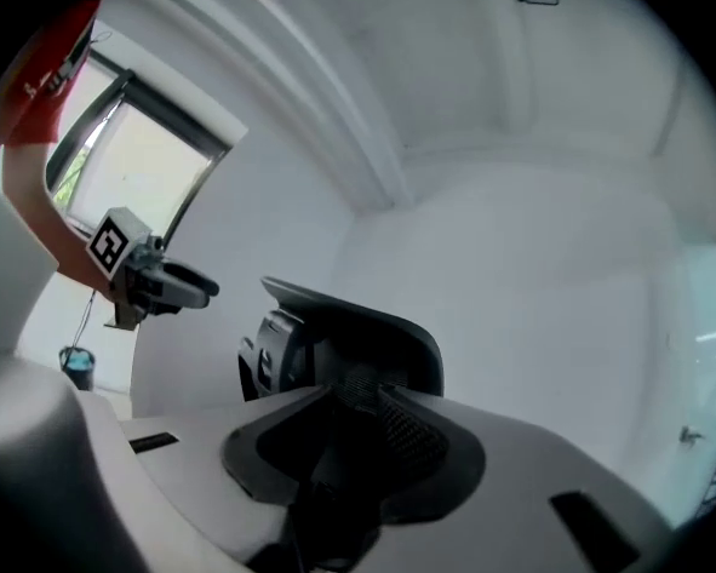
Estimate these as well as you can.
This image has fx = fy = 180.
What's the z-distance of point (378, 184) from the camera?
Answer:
Roughly 51.5 inches.
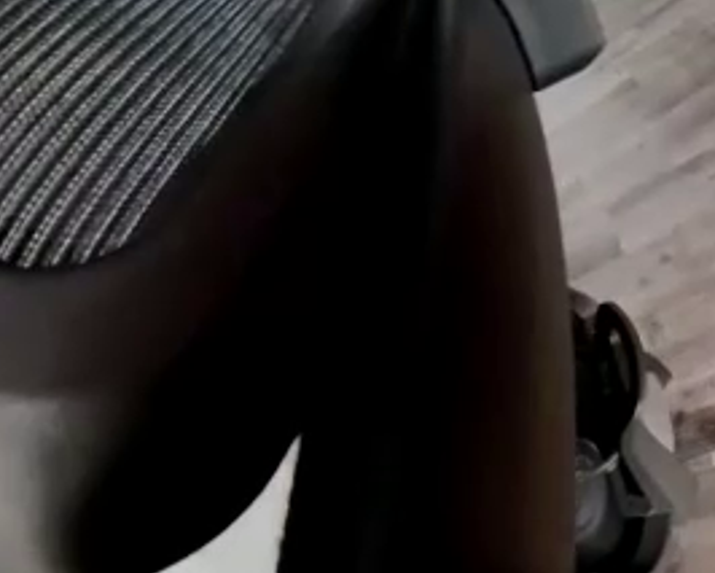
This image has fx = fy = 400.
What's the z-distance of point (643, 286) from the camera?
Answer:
Roughly 35.7 inches.
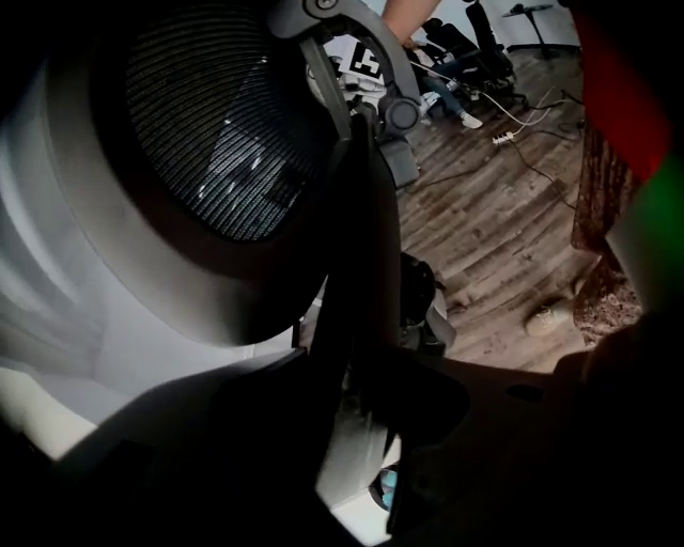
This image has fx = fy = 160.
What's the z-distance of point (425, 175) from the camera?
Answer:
Roughly 53.4 inches.
